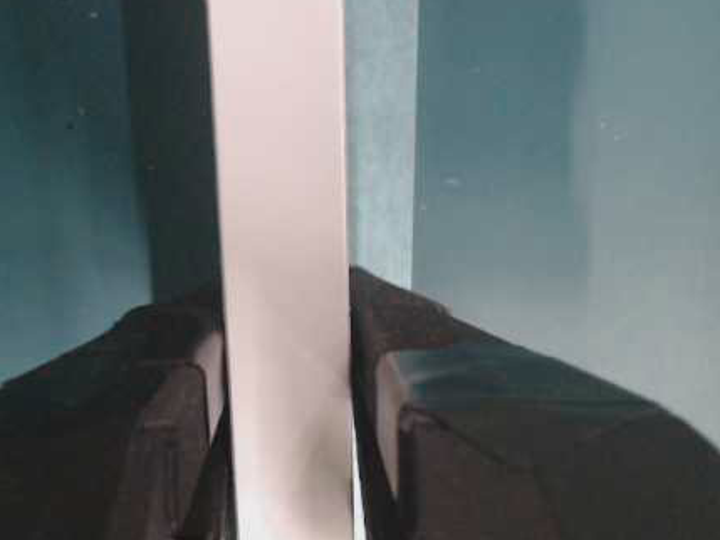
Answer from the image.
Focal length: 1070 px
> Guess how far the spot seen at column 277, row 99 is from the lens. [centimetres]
The distance between the lens and the spot seen at column 277, row 99 is 11.9cm.
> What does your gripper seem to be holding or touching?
A long, pale pinkish bar
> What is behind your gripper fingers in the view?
A smooth blue-green surface
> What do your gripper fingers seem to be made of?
Dark rubber or plastic
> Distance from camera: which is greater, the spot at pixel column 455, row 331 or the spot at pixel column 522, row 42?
From the camera's viewpoint, the farther of the spot at pixel column 455, row 331 and the spot at pixel column 522, row 42 is the spot at pixel column 522, row 42.
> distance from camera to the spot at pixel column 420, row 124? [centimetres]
The spot at pixel column 420, row 124 is at a depth of 15.1cm.
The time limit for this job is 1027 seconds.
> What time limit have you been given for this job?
The time limit for this job is 1027 seconds.
